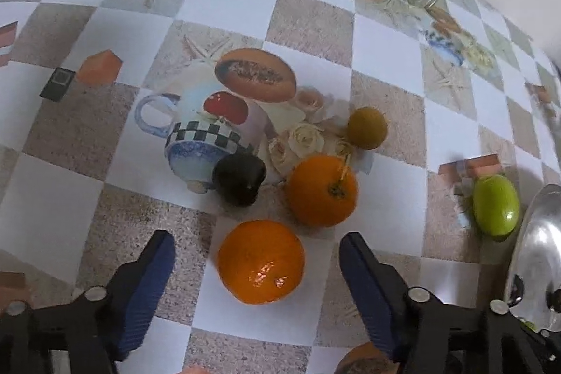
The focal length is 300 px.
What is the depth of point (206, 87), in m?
0.18
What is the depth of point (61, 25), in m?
0.18
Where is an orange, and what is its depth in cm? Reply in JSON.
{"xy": [261, 259], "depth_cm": 11.9}
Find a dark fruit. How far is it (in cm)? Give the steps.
Location: (239, 174)
Opposite edges: (227, 203), (247, 153)
Size in the image = √((247 − 227)² + (203 − 153)²) = 54 px
Physical size ≈ 2.7 cm
Distance from the camera = focal length × physical size / size in the image = 300 × 2.7 / 54 = 15.0 cm
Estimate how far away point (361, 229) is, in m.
0.17
